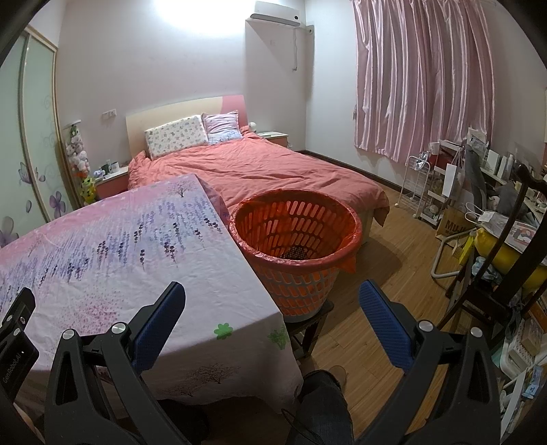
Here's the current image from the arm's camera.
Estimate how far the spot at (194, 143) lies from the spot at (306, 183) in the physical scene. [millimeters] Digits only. 1505
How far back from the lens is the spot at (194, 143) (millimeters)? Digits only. 2065
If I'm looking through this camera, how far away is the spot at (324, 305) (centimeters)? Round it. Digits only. 57
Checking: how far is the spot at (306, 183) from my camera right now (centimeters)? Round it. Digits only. 118
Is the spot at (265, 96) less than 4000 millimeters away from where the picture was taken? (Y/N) Y
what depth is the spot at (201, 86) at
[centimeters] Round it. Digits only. 206
